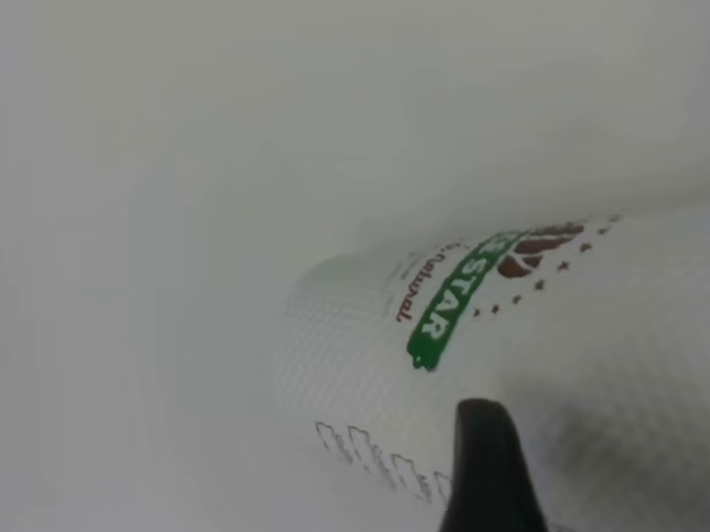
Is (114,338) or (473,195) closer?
(473,195)

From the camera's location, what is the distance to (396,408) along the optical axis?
0.186 m

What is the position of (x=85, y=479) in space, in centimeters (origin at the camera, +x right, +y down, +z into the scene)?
(-12.6, 10.0, 36.4)

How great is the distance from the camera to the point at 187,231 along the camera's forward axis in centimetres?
32.4

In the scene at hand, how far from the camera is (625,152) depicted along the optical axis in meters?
0.219

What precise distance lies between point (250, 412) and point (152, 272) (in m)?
0.079

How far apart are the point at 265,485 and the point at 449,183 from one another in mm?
138

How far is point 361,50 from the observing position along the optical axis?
27.2cm

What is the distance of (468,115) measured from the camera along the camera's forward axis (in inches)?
9.75

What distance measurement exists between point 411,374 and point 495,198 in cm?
8.0

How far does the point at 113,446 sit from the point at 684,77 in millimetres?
276

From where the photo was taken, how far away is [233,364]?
30.8 centimetres

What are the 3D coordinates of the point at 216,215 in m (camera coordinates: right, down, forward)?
(-0.056, -0.020, 0.314)

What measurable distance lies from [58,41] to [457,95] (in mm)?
220

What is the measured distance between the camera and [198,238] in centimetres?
32.0

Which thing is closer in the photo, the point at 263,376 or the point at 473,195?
the point at 473,195

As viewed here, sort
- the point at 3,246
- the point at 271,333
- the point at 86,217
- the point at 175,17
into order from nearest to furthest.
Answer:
1. the point at 271,333
2. the point at 175,17
3. the point at 86,217
4. the point at 3,246

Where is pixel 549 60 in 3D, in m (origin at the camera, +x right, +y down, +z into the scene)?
(0.058, -0.061, 0.232)

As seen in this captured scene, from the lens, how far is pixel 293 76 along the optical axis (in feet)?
0.950

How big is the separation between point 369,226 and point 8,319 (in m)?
0.228

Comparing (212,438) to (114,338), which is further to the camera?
(114,338)

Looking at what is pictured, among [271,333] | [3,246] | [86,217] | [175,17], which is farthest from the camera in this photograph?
[3,246]

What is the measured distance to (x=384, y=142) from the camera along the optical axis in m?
0.266
